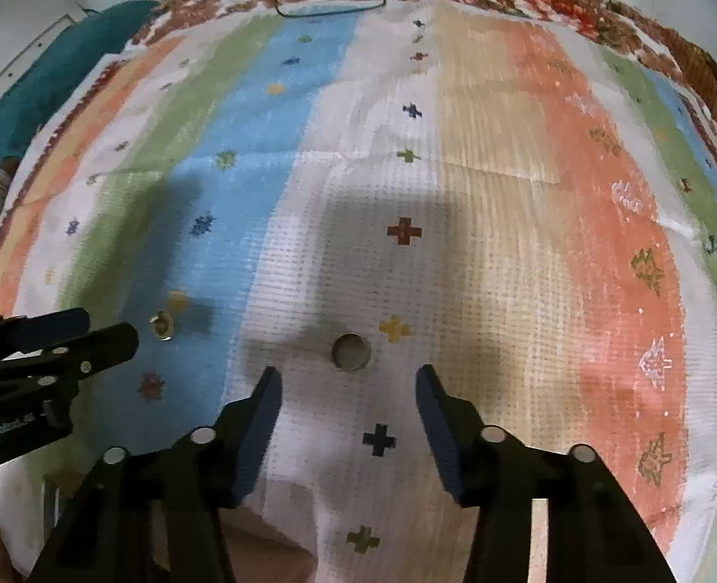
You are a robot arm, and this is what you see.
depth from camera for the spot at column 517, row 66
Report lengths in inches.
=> approximately 10.4 inches
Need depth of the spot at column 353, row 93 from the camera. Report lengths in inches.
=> approximately 9.5 inches
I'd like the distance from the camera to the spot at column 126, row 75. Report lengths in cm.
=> approximately 37.4 centimeters
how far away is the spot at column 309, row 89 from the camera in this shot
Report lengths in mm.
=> approximately 257 millimeters
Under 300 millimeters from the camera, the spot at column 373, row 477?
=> yes
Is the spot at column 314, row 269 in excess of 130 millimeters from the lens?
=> yes
